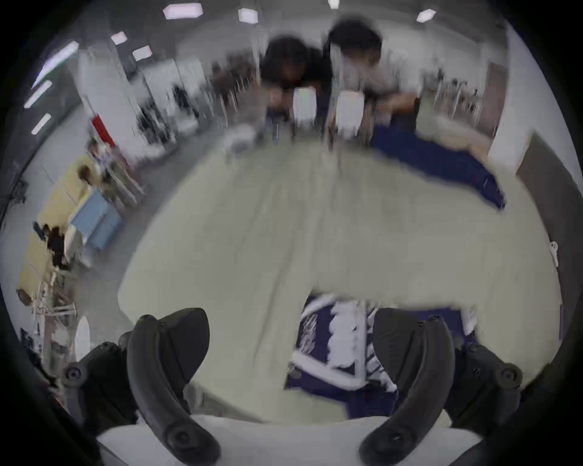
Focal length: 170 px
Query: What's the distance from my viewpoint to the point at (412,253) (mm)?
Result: It's 332 mm away.
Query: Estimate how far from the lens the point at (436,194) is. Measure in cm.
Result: Estimated at 41.8 cm.
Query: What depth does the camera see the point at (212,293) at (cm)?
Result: 36.6 cm.
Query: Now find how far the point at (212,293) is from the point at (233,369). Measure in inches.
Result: Best guess: 7.1 in.
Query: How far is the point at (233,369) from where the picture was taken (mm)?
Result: I'd say 259 mm.
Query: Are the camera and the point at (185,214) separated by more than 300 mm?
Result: Yes.
